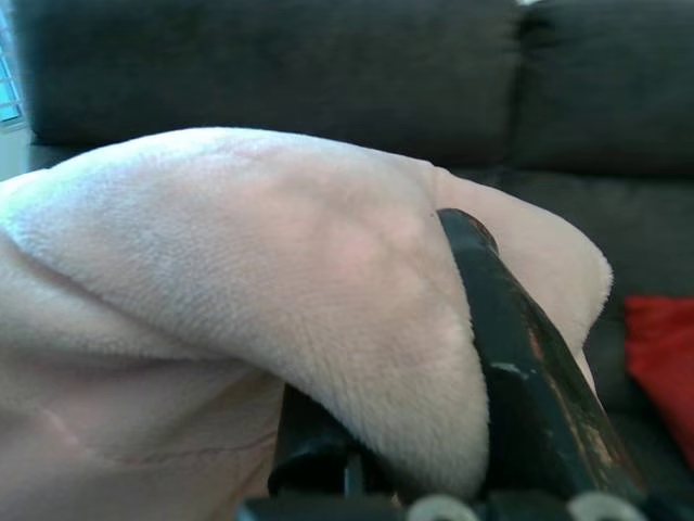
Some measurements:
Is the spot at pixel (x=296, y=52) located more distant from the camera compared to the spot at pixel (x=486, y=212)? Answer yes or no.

yes

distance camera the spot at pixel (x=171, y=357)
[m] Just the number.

0.063

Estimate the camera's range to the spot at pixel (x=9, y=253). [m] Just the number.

0.063

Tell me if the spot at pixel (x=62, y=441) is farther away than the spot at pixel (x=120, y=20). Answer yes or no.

no

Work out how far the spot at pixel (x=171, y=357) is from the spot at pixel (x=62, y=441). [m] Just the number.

0.031

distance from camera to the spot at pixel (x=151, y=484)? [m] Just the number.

0.080

